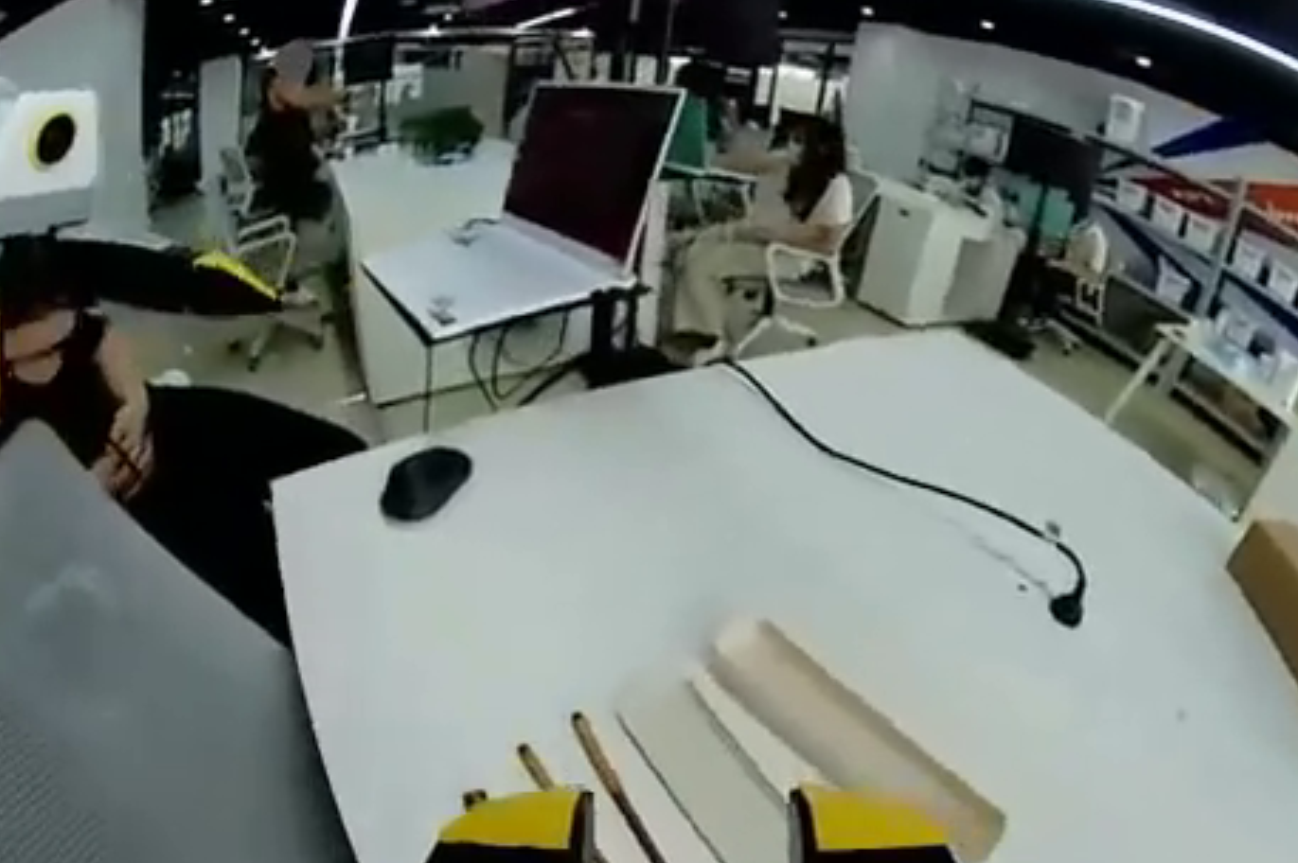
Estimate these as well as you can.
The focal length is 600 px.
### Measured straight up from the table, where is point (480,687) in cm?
0

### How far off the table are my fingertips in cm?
22

